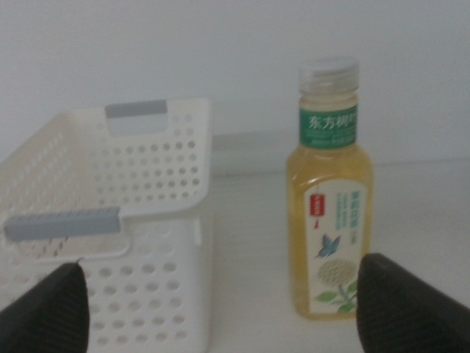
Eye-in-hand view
Relative to my fingers, the dustbin is on my left.
Relative to my fingers, the tea bottle is on my right.
Along the tool axis, the dustbin sits beyond the tool tip by 6 inches.
The tea bottle sits 12 inches from the camera.
